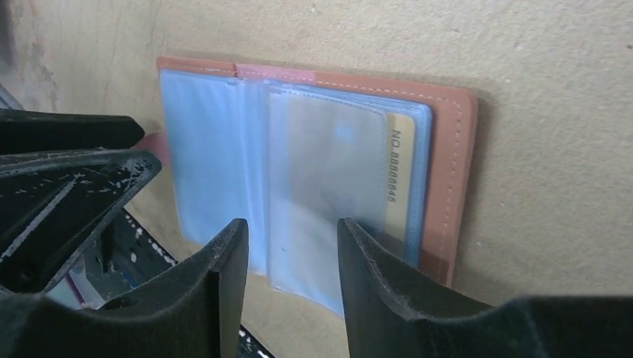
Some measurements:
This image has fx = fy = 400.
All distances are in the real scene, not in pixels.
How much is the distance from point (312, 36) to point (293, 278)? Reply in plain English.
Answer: Around 10.5 cm.
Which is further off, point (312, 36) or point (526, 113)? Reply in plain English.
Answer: It's point (312, 36).
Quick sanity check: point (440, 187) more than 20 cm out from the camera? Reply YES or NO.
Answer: NO
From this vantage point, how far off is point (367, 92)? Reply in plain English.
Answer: Point (367, 92) sits about 13.5 cm away.
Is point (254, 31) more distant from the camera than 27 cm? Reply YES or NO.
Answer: NO
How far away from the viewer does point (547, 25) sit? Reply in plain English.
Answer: 10.2 cm, roughly.
